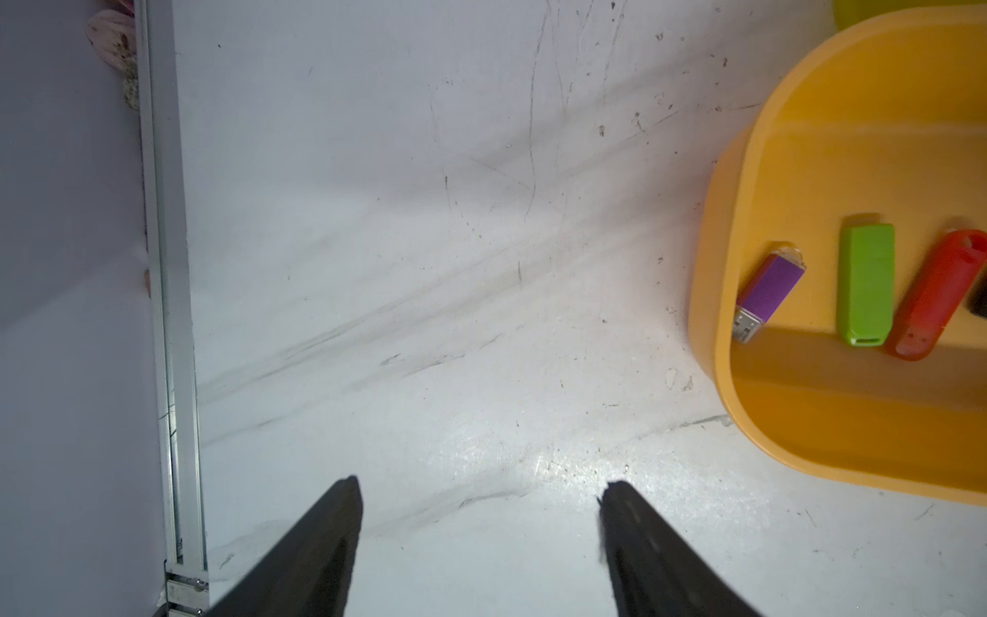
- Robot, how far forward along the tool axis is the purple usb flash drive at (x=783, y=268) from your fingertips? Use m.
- 0.109 m.
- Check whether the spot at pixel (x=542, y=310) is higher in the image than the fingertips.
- Yes.
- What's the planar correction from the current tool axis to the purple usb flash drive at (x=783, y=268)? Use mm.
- 157 mm right / 21 mm up.
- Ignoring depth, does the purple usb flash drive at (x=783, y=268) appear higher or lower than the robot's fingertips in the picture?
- Higher.
